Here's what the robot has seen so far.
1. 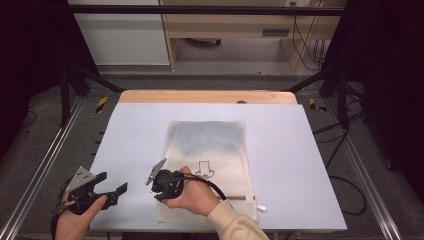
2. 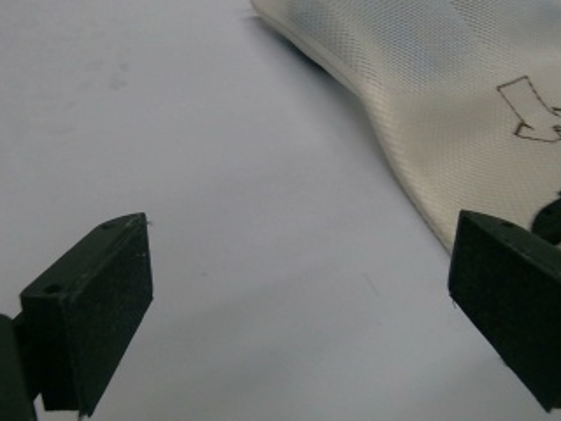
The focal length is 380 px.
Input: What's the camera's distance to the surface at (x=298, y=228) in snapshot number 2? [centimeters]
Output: 20.2 cm
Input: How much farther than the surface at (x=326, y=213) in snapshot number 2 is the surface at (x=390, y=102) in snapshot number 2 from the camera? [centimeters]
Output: 4.0 cm
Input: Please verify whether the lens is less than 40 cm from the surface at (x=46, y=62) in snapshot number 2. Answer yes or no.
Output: yes
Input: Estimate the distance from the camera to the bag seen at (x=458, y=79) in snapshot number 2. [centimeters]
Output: 28.0 cm
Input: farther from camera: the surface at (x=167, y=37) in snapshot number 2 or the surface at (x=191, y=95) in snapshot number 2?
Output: the surface at (x=167, y=37) in snapshot number 2
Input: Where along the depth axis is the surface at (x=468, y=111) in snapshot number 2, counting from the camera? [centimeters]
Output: 27.2 cm
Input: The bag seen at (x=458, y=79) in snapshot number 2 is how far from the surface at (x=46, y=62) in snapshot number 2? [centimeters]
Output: 29.8 cm
